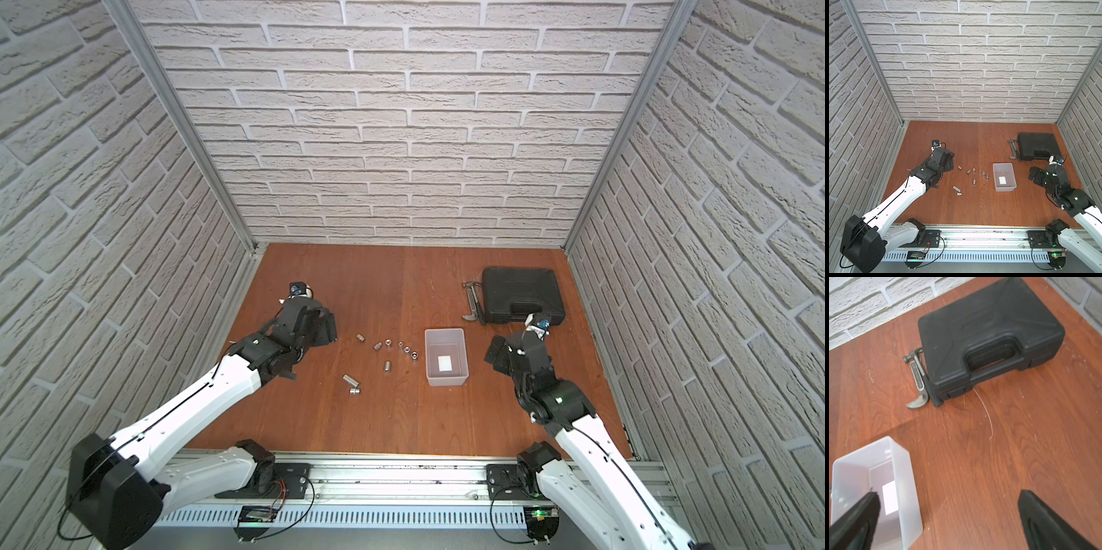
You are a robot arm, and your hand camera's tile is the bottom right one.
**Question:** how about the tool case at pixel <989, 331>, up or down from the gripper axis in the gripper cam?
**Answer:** Up

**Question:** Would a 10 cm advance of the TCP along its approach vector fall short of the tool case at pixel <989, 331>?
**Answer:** Yes

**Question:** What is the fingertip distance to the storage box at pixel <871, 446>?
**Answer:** About 19.9 cm

